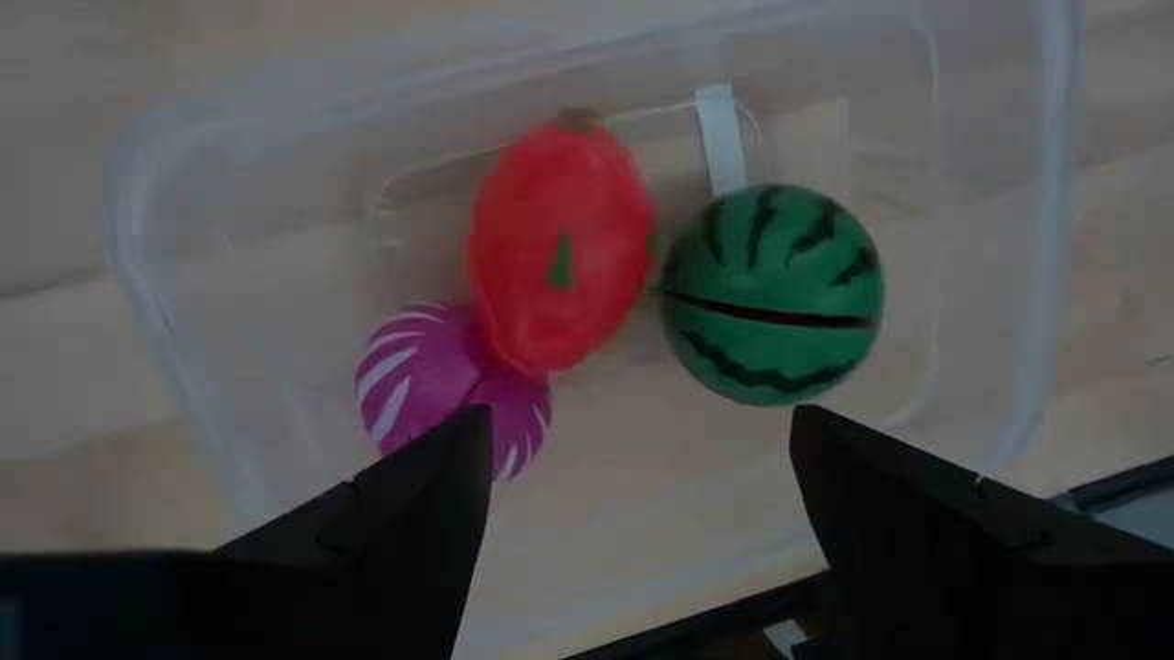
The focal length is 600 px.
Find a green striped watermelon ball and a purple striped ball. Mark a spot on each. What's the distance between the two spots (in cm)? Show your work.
Green striped watermelon ball: pixel (771, 292), depth: about 14.5 cm
Purple striped ball: pixel (431, 384), depth: about 15.4 cm
Gap in the image plane: about 8.8 cm
Depth gap = 15.4 - 14.5 = 0.9 cm
Distance = sqrt(gap in the image plane^2 + depth gap^2) = sqrt(8.8^2 + 0.9^2) = 8.8 cm
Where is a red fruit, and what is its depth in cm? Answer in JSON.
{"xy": [558, 248], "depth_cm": 14.2}
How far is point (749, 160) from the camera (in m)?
0.19
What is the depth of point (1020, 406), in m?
0.25
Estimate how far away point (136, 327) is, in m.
0.18
